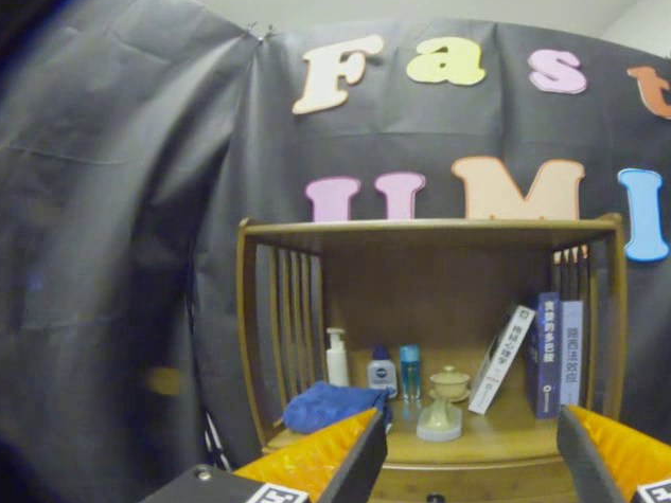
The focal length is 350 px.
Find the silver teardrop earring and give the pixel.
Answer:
not in the image
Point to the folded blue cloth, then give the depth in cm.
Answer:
332,407, 54cm
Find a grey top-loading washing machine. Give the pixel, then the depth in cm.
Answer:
not in view
